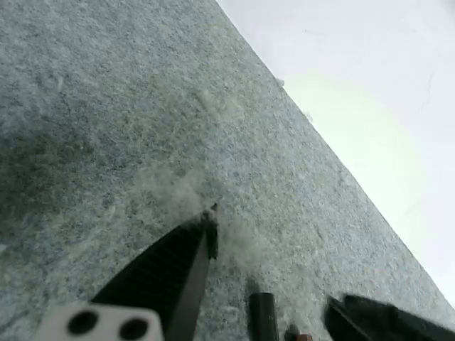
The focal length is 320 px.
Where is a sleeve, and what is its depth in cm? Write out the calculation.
Location: (263, 317)
Edge pixels: (249, 318), (275, 315)
Span in the image = sqrt((275 - 249)**2 + (318 - 315)**2) = 26 px
Physical span ~ 1.9 cm
Distance from the camera = focal length * physical span / span in the image = 320 * 1.9 / 26 = 23.4 cm
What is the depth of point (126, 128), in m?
0.225
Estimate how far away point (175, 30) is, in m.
0.319
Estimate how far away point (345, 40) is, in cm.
38.3
